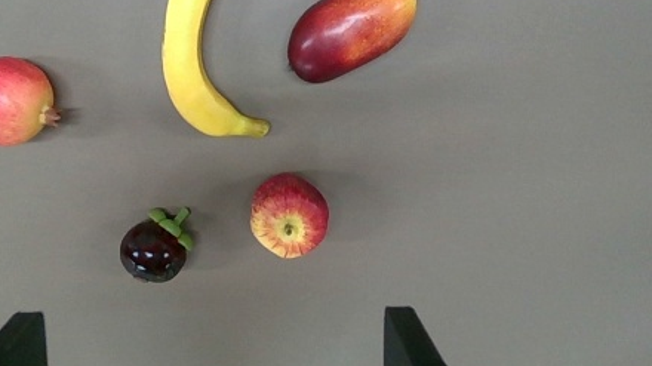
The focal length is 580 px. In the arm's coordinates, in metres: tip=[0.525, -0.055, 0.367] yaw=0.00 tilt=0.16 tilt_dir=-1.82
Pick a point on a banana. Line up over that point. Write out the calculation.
Banana: at (199, 102)
Where the gripper would land: (260, 73)
Offset right in the image ≈ -0.053 m
Offset up in the image ≈ -0.019 m
Image right, in the arm's axes = (cos(yaw), sin(yaw)) = (cos(0.00), sin(0.00)) = (1.000, 0.000)
Image up, in the arm's axes = (-sin(yaw), cos(yaw)) = (0.000, 1.000)
Move = offset right * image right + offset up * image up = -0.053 * (1.000, 0.000) + (-0.019) * (0.000, 1.000) = (-0.053, -0.019) m
New position = tip + move = (0.525, -0.055) + (-0.053, -0.019) = (0.472, -0.074) m
Distance to move = sqrt((-0.053)^2 + (-0.019)^2) = 0.056 m
Lined up to begin with (within 0.02 m)? 0.056 >= 0.02, so no
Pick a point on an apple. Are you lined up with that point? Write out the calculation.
Apple: at (288, 206)
Where the gripper would land: (260, 73)
Offset right in the image ≈ 0.024 m
Offset up in the image ≈ -0.110 m
Image right, in the arm's axes = (cos(yaw), sin(yaw)) = (cos(0.00), sin(0.00)) = (1.000, 0.000)
Image up, in the arm's axes = (-sin(yaw), cos(yaw)) = (0.000, 1.000)
Move = offset right * image right + offset up * image up = 0.024 * (1.000, 0.000) + (-0.110) * (0.000, 1.000) = (0.024, -0.110) m
New position = tip + move = (0.525, -0.055) + (0.024, -0.110) = (0.549, -0.165) m
Distance to move = sqrt(0.024^2 + (-0.110)^2) = 0.113 m
Lined up (within 0.02 m)? 0.113 >= 0.02, so no
